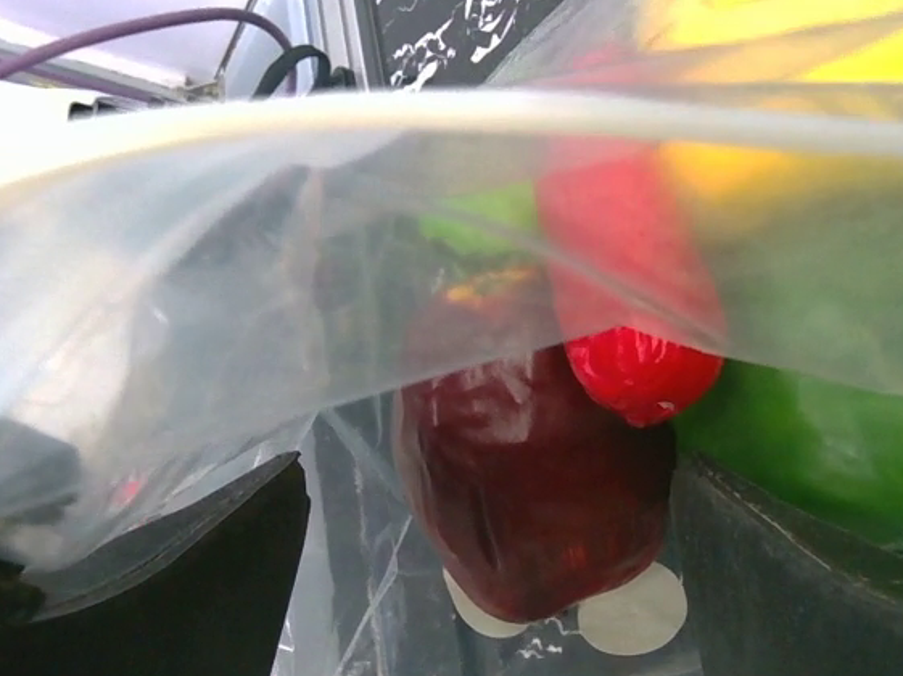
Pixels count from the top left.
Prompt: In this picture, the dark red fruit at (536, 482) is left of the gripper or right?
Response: right

